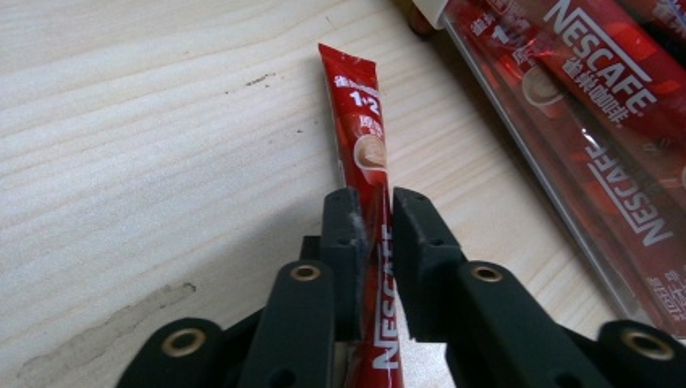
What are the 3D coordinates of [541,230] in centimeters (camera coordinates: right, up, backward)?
(8.0, -1.5, -14.1)

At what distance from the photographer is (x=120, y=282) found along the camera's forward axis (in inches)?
3.99

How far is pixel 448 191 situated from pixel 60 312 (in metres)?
0.13

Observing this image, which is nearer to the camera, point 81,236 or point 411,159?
point 81,236

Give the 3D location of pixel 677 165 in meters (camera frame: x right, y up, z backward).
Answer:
(0.092, 0.008, -0.096)

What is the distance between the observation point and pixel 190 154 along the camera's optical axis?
0.389 feet

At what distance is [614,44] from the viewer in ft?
0.31

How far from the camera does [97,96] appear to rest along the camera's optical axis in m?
0.12

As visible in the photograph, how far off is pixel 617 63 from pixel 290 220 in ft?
0.35

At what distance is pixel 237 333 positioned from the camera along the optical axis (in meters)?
0.06

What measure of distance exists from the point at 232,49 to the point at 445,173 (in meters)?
0.10

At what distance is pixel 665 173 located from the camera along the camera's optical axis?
0.10 m

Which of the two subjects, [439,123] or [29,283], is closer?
[29,283]

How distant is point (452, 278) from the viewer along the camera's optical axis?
0.07 meters

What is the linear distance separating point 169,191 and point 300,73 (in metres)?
0.07

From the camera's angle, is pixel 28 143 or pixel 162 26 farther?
pixel 162 26

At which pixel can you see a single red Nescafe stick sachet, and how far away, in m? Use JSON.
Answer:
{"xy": [364, 144], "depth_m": 0.104}

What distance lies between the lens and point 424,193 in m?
0.14
